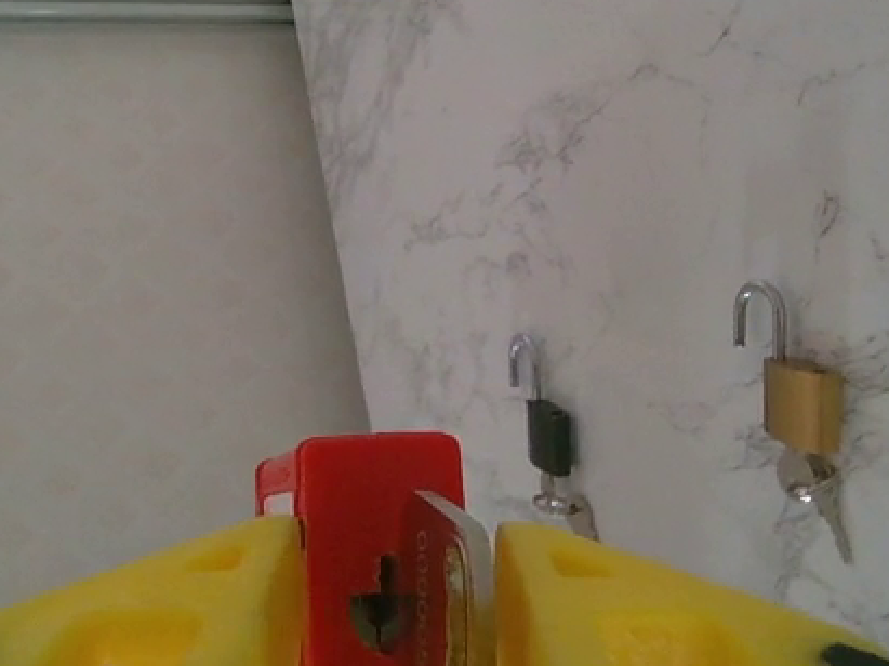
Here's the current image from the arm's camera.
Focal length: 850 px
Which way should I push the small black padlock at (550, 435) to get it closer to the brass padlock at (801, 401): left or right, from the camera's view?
right

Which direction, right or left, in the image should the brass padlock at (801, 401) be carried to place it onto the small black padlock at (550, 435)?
left

